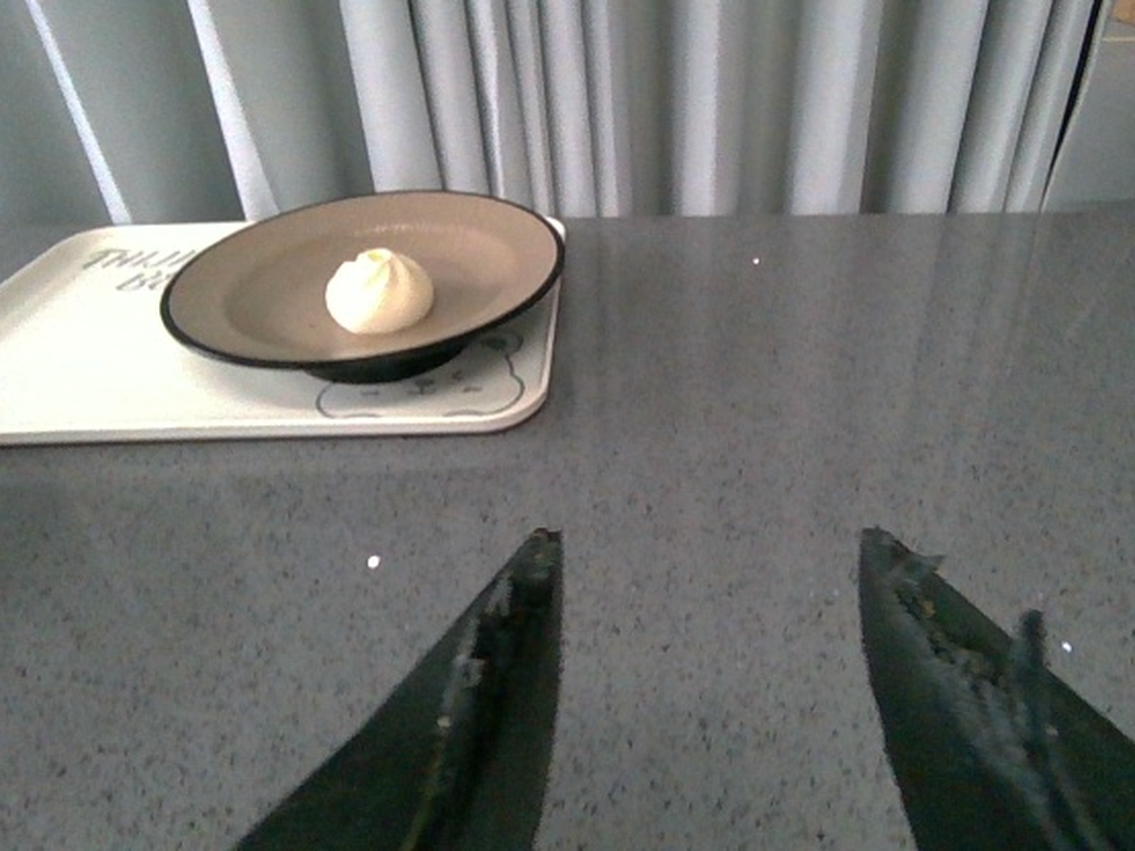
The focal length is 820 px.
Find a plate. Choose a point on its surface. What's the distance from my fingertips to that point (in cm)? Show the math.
Where the fingertips would meet: pixel (694, 552), depth ≈ 10.0 cm
Plate: pixel (246, 303), depth ≈ 47.4 cm
Forward = object depth - fingertip depth = 47.4 - 10.0 = 37.4 cm
Right of the fingertips ≈ -23.3 cm
Down from the fingertips ≈ -6.1 cm
Straight-line distance = sqrt(forward^2 + right^2 + down^2) = sqrt(37.4^2 + (-23.3)^2 + (-6.1)^2) = 44.5 cm
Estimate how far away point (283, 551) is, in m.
0.352
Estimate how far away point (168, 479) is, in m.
0.396
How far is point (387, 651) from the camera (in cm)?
30.5
